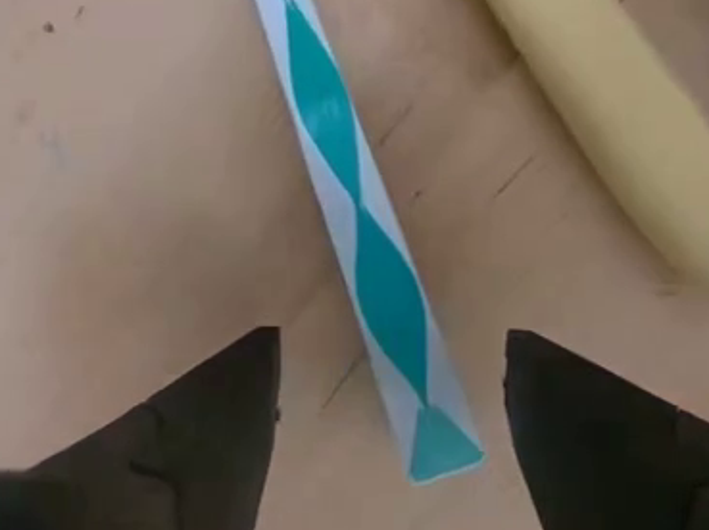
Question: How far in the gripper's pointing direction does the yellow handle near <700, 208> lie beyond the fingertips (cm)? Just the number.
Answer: 0.7

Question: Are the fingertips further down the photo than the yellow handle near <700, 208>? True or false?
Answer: true

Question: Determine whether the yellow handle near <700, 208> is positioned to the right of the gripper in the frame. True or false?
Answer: true

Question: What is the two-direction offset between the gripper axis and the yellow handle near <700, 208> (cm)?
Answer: 5.1 to the right / 2.5 up

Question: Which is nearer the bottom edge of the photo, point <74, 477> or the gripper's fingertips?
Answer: point <74, 477>

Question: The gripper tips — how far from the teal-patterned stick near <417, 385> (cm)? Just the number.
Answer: 0.6

